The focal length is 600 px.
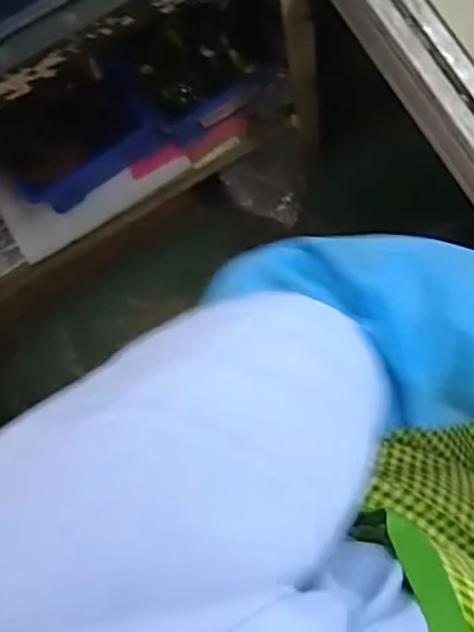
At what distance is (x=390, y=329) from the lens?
28.2 centimetres

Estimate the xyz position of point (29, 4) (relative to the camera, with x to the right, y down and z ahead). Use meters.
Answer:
(-0.173, -0.262, 0.500)

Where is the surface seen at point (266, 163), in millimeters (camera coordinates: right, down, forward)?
(58, -294, 1129)

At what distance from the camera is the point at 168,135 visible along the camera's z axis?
32.89 inches

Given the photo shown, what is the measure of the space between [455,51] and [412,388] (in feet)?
0.999

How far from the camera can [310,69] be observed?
2.384 feet

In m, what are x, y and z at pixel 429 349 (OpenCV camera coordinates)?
(0.094, 0.015, 0.287)

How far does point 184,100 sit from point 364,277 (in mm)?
683

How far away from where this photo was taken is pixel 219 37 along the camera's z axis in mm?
824

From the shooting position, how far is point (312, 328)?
254 millimetres

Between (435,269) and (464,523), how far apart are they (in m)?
0.220

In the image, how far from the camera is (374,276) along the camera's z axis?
0.957ft

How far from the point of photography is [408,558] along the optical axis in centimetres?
25.6

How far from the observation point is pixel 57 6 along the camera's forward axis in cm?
50.8

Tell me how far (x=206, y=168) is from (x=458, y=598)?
739 mm

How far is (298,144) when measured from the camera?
1.115 metres

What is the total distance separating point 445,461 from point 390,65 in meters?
0.362
